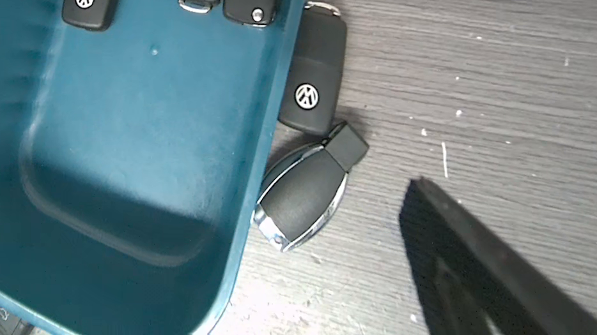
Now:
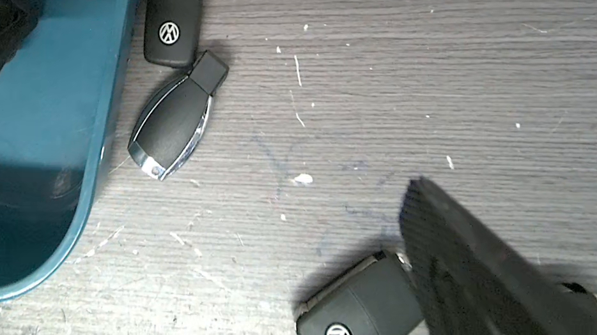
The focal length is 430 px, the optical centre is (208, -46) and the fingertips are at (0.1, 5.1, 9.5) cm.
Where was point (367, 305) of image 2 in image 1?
out of view
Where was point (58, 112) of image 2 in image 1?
[175, 153]
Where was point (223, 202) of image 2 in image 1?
[346, 286]
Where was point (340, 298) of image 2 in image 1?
out of view
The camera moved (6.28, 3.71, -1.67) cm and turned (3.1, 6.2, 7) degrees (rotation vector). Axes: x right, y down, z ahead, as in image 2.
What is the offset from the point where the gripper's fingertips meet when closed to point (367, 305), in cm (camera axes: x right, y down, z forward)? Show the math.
Match in image 1: out of view, so can't triangulate
Depth ≈ 21.6 cm
Right of the camera ≈ 8.1 cm
Down from the camera ≈ 16.5 cm
From the fingertips = (right, down, depth) - fingertips = (8.1, 16.5, 21.6) - (0.1, 5.1, 9.5) = (8.0, 11.4, 12.1) cm
Between the fingers? no
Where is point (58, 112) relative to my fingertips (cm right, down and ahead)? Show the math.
Match in image 1: (175, 153)
Lens distortion: small
Without the rotation = (175, 153) rotated by (-3.1, -6.2, -7) degrees = (153, 190)
Shift in x = 153 - 58 = 95 px
Pixels from centre = 153 - 208 = -55 px
Depth = (focal length · move right - pixels from centre · move ahead) / shift = (430 · 6.28 - (-55) · (-1.67)) / 95 = (2700.4 - 91.85) / 95 = 2608.55 / 95 = 27.5 cm
Right of the camera ≈ -9.6 cm
Down from the camera ≈ 9.4 cm
From the fingertips = (right, down, depth) - fingertips = (-9.6, 9.4, 27.5) - (0.1, 5.1, 9.5) = (-9.7, 4.3, 18.0) cm
Between the fingers? no
